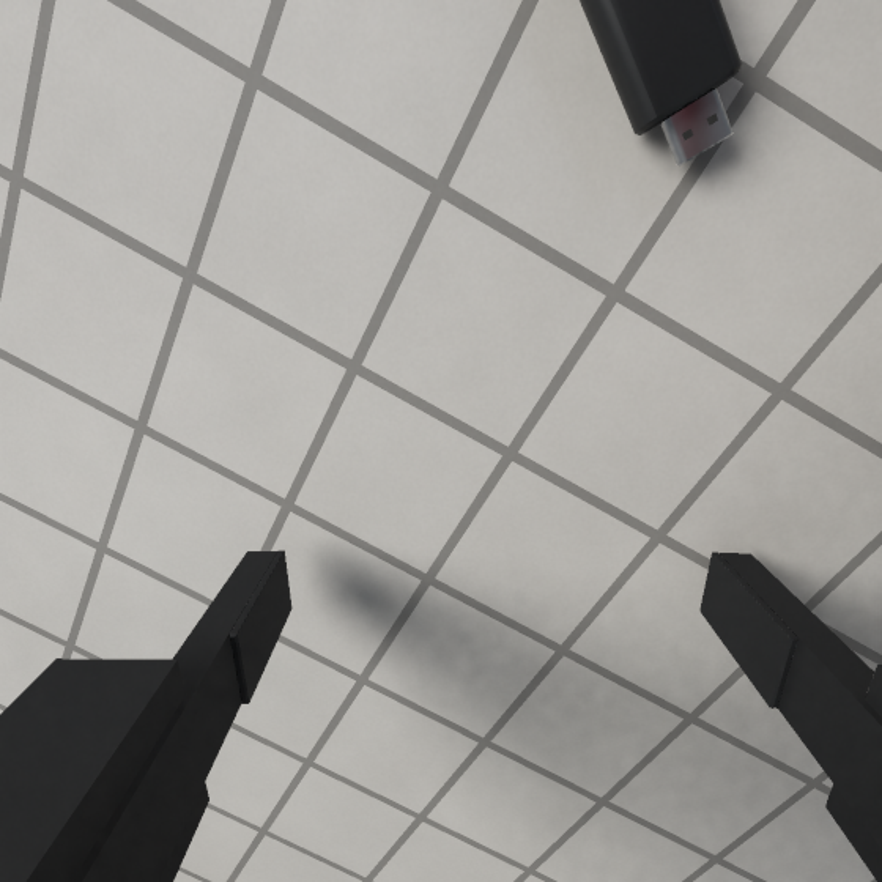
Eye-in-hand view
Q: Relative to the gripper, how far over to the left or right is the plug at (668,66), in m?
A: Right by 0.020 m
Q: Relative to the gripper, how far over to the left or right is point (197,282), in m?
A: Left by 0.058 m
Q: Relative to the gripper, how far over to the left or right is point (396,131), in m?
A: Left by 0.019 m
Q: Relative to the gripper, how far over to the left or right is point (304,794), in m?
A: Left by 0.050 m
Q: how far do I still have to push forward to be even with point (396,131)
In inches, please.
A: Approx. 0.3 in
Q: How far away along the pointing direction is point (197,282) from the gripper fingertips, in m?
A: Approx. 0.011 m
